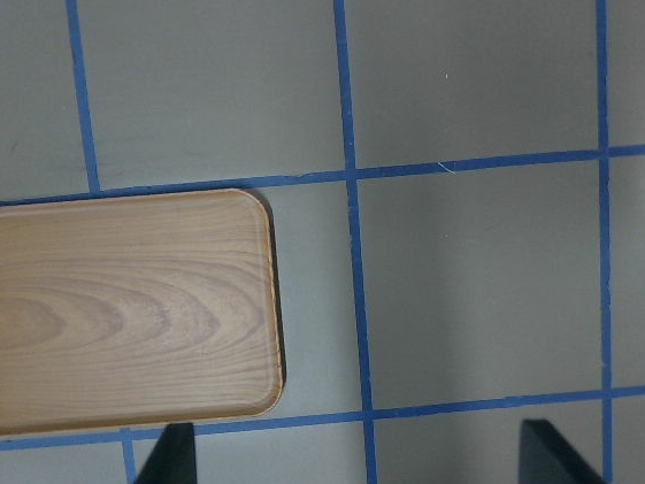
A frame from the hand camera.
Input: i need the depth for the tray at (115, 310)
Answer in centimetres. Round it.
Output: 51
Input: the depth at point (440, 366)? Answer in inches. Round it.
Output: 21
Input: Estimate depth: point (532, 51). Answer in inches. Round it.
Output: 20
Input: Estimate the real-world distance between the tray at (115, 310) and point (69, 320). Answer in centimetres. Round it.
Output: 5
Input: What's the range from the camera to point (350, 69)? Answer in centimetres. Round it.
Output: 50
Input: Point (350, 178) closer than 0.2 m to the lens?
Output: No
